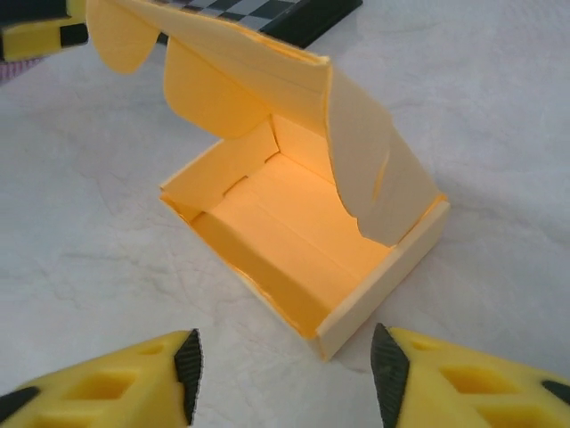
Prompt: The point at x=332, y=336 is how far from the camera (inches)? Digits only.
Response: 6.5

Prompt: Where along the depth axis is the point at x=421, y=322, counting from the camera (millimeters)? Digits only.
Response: 191

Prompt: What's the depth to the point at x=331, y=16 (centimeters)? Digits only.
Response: 41.2

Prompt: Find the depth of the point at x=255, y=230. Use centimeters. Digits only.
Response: 25.3

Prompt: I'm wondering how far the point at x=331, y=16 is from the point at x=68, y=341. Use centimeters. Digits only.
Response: 41.9

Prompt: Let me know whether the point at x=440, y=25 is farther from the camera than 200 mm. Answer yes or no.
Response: Yes

